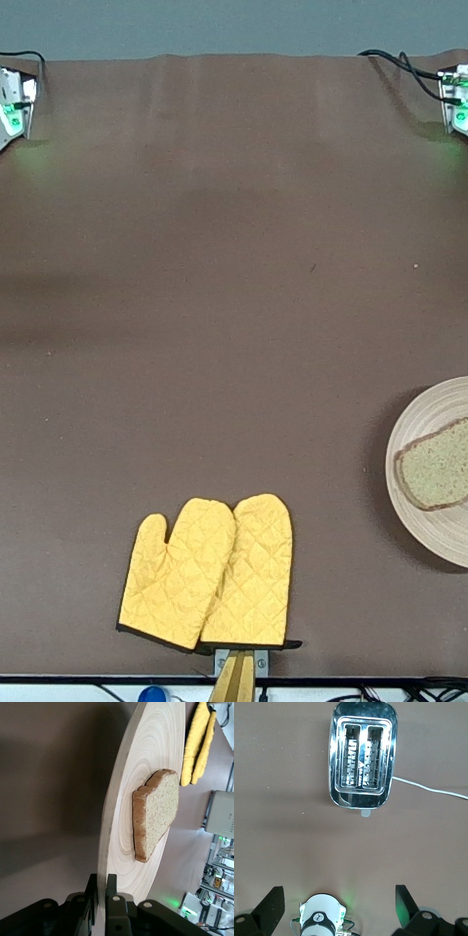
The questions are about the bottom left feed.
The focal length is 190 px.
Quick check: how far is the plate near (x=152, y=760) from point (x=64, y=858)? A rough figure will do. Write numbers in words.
Eighteen centimetres
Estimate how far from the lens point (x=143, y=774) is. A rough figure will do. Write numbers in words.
Twenty-five centimetres
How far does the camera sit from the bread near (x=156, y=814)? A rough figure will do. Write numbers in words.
Twenty-eight centimetres
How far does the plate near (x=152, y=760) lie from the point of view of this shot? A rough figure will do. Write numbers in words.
Twenty-six centimetres
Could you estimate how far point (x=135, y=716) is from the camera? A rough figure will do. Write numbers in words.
Fourteen centimetres
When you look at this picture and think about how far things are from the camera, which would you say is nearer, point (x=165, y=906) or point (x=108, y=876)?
Point (x=165, y=906)
